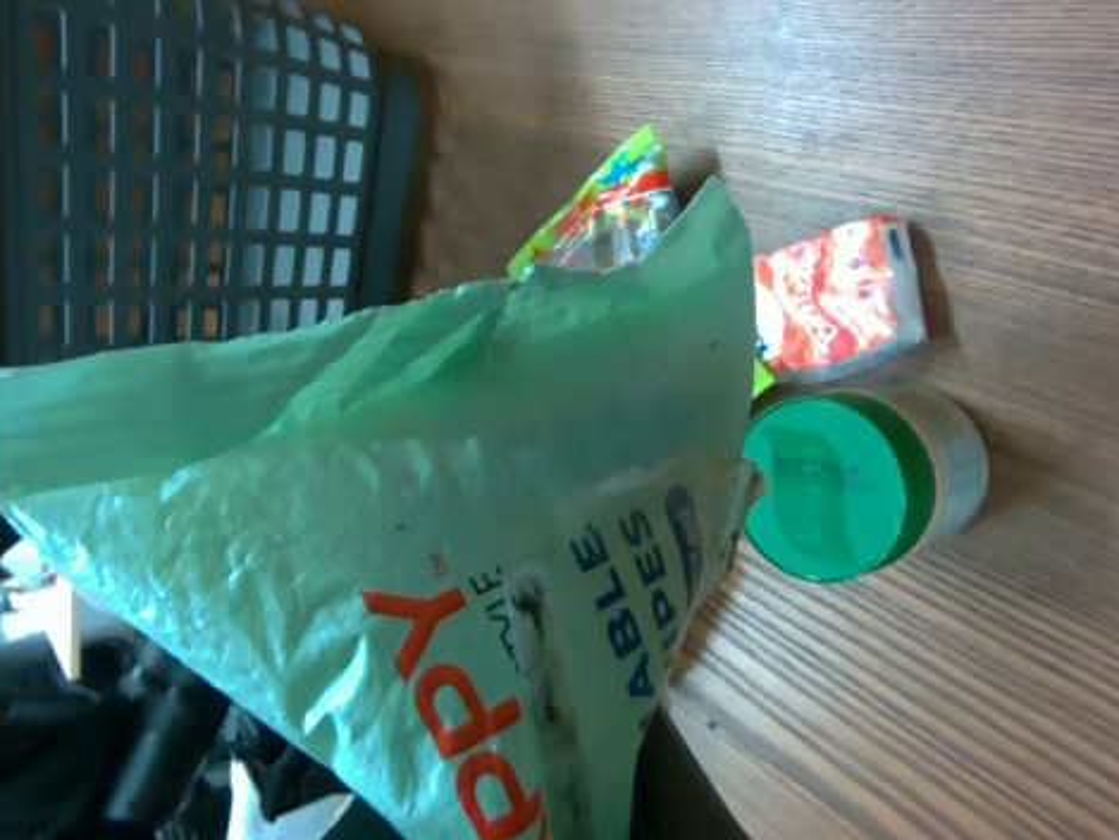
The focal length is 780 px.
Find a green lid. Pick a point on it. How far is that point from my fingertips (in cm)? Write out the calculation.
Where the fingertips would meet: pixel (544, 711), depth: about 9.5 cm
Green lid: pixel (836, 521), depth: about 26.0 cm
Ahead = object depth - fingertip depth = 26.0 - 9.5 = 16.5 cm
Right of the fingertips: about 9.8 cm
Down from the fingertips: about -0.3 cm
Distance = sqrt(ahead^2 + right^2 + down^2) = sqrt(16.5^2 + 9.8^2 + (-0.3)^2) = 19.2 cm
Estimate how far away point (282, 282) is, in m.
0.512
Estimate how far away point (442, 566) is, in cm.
7.2
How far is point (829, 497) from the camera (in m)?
0.261
